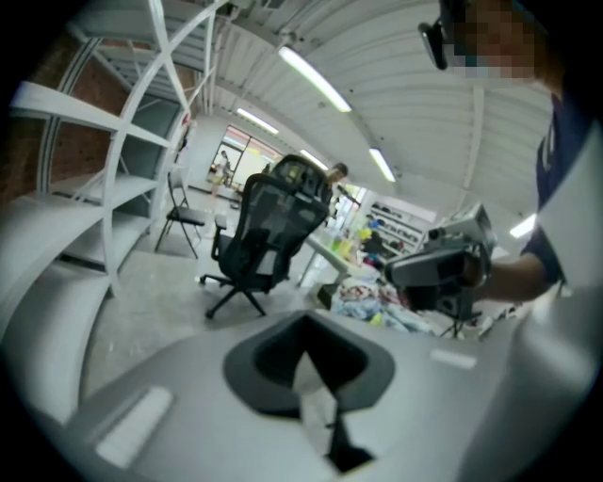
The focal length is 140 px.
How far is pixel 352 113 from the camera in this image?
184.7 centimetres

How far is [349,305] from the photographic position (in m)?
0.52

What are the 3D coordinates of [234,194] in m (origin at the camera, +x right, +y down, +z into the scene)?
(-2.370, -1.621, 4.466)

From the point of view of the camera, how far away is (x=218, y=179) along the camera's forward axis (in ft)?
13.23

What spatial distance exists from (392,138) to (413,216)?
2.39 metres

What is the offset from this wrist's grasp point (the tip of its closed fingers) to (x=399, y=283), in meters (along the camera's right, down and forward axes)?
(0.095, -0.008, 0.021)

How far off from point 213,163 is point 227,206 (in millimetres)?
1786

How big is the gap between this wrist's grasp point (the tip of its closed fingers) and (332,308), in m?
0.51

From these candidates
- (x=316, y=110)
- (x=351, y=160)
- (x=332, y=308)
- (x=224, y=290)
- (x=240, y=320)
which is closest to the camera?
(x=332, y=308)

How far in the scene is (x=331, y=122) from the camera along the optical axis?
246.8 centimetres

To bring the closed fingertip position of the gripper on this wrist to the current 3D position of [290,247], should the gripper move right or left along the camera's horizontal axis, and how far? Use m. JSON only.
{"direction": "left", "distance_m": 0.091}

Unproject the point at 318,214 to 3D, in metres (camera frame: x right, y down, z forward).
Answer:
(0.091, -0.158, 0.809)

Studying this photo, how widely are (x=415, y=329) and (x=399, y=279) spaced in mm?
468

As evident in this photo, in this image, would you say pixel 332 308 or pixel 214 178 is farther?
pixel 214 178

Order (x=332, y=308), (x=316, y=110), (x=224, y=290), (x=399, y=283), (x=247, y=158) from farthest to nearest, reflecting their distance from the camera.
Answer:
(x=247, y=158) → (x=316, y=110) → (x=224, y=290) → (x=332, y=308) → (x=399, y=283)

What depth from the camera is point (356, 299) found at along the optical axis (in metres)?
0.53

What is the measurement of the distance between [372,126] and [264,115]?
2.54m

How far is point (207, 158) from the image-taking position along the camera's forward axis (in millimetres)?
3735

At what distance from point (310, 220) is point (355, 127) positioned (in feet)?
7.87

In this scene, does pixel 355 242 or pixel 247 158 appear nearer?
pixel 355 242

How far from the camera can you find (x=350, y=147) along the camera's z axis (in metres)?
3.08

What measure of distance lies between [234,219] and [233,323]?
2652 mm

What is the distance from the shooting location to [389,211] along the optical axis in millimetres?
3799

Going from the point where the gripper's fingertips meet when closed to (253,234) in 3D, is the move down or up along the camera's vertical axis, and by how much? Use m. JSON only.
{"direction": "up", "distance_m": 0.090}

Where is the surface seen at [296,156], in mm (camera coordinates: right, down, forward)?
(-33, -415, 633)

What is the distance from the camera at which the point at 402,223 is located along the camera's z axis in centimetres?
349.8

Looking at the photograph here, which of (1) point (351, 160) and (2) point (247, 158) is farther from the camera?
(2) point (247, 158)
